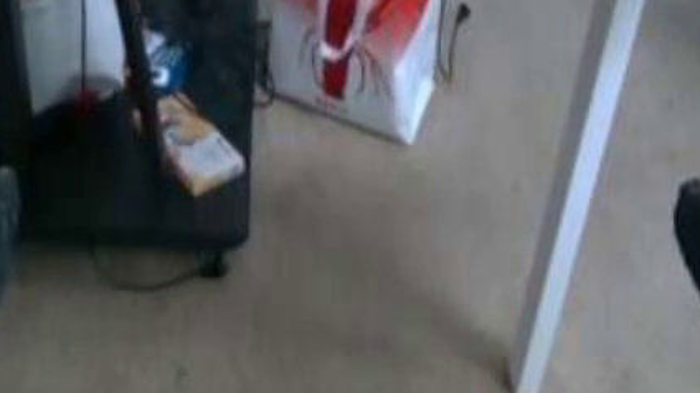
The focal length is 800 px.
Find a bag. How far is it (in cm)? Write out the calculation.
Location: (352, 53)
Edges: (269, 43), (434, 58)
Apparent size = √((434 − 269)² + (58 − 43)²) = 166 px
Physical size ≈ 30.0 cm
Distance = focal length × physical size / apparent size = 800 × 30.0 / 166 = 144.6 cm
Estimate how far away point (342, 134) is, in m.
1.450
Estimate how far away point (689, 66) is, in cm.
171.4
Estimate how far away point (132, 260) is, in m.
1.194
